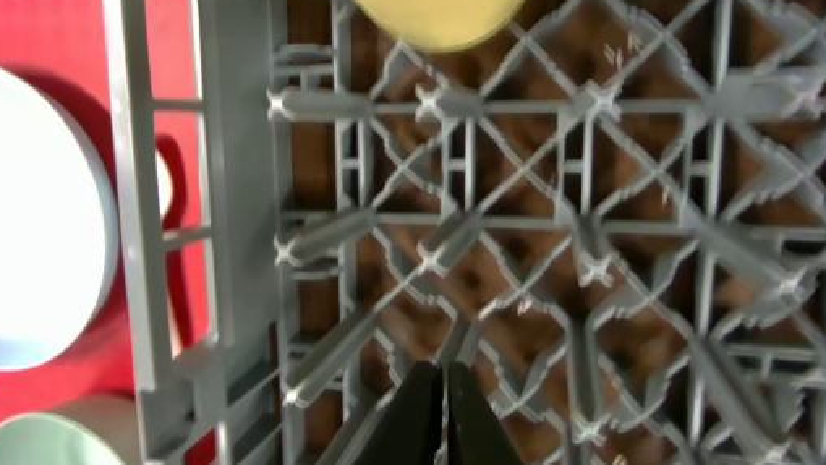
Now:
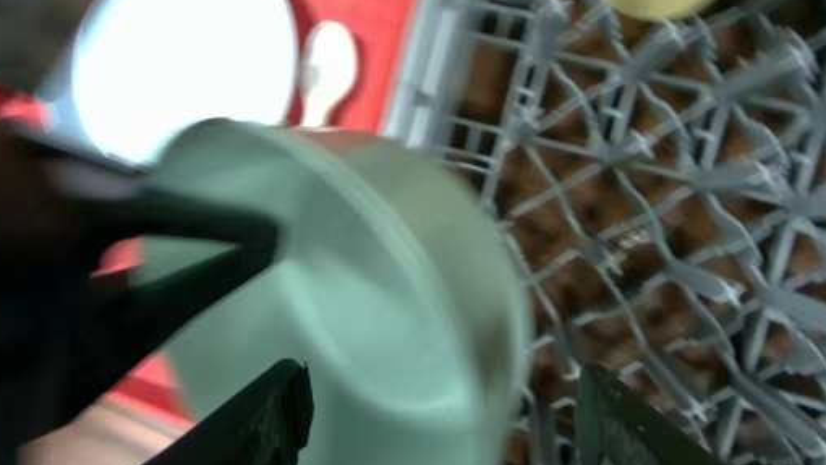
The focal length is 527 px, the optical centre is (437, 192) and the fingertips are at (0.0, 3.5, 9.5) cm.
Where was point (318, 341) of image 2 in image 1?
out of view
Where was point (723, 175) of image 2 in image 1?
[609, 213]
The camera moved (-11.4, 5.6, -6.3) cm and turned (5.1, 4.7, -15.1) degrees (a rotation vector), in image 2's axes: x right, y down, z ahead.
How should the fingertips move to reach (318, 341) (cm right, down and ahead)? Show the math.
Same point in image 1: out of view, so can't triangulate
Depth by eye ≈ 18.5 cm
Right of the camera = (x - centre x) × depth / focal length = (318 - 437) × 18.5 / 527 = -4.2 cm
Down from the camera = (y - centre y) × depth / focal length = (341 - 192) × 18.5 / 527 = 5.2 cm
From the fingertips = (right, down, depth) - fingertips = (-4.2, 5.2, 18.5) - (0.0, 3.5, 9.5) = (-4.2, 1.7, 9.0) cm
Between the fingers? no
